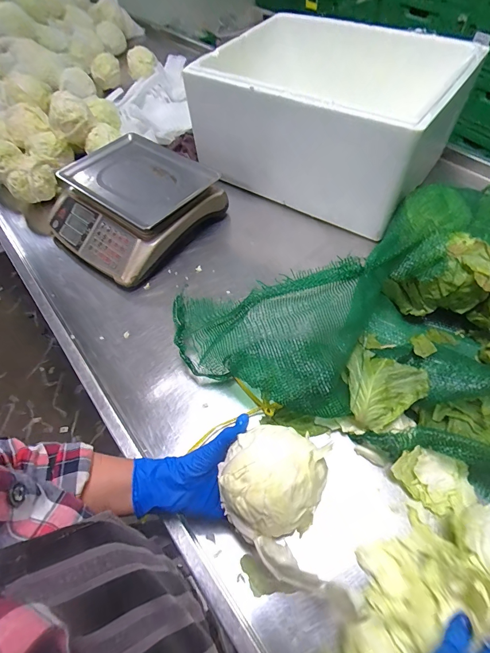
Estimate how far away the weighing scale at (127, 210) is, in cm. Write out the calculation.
Opposite edges: (72, 252), (188, 158)
Real span ≈ 37.2 cm
Apparent span = sqrt((188 - 72)^2 + (252 - 158)^2) = 149 px
Focal length ≈ 330 px
Distance from the camera = focal length * real span / apparent span = 330 * 37.2 / 149 = 82.4 cm
